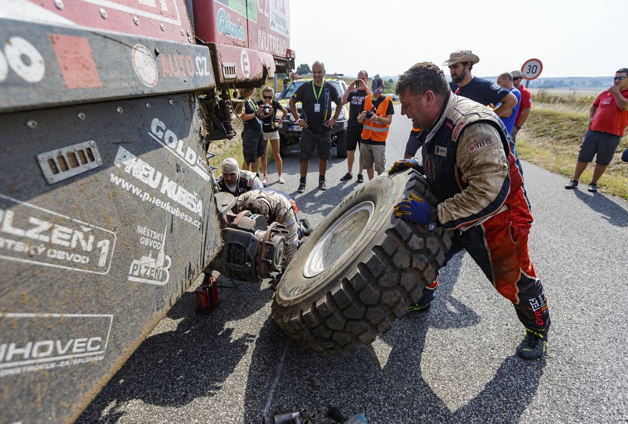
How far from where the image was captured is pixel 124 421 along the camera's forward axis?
5.99 ft

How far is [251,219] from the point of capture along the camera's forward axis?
8.40ft

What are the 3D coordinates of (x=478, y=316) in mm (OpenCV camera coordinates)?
(1389, 889, 2661)

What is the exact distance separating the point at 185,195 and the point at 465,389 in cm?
208

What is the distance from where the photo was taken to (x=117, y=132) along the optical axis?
3.95 ft

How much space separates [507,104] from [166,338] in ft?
15.1

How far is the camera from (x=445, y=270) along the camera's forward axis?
3.41m

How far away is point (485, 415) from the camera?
72.5 inches

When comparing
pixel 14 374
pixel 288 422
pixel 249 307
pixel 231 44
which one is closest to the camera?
pixel 14 374

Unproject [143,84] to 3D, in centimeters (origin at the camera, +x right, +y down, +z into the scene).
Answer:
(-67, -50, 124)

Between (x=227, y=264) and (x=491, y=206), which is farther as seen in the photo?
(x=227, y=264)

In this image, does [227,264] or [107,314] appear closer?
[107,314]

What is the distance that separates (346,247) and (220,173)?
4148 mm

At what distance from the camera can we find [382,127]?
5.59m

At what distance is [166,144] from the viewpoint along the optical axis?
1.49m

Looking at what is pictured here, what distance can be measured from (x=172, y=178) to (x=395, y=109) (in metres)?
30.4

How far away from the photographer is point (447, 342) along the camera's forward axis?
2.39m

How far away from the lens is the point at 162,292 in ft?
4.87

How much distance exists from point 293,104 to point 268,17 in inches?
108

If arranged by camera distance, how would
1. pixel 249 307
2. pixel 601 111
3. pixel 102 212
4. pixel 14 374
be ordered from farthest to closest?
pixel 601 111 → pixel 249 307 → pixel 102 212 → pixel 14 374

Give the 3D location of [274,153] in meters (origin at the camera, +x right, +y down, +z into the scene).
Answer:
(-0.83, -1.23, 6.54)

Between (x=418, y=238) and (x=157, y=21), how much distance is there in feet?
5.56

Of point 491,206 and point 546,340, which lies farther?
point 546,340
